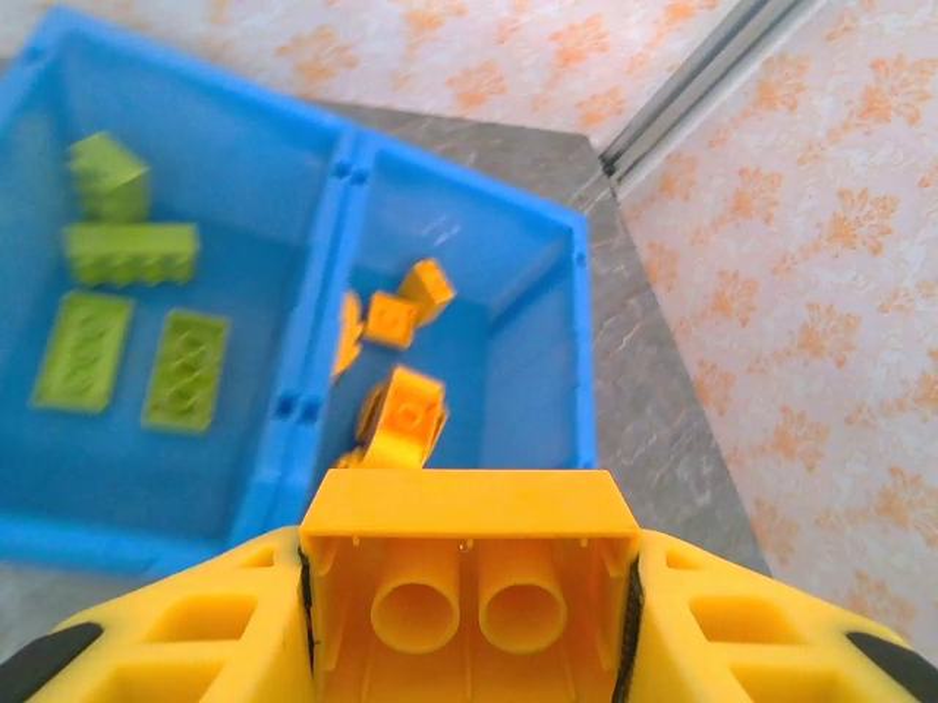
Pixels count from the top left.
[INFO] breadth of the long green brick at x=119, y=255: 33 mm
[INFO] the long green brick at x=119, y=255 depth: 316 mm
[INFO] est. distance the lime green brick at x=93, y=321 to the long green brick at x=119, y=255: 39 mm
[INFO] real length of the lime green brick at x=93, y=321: 66 mm
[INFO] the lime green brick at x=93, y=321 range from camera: 315 mm
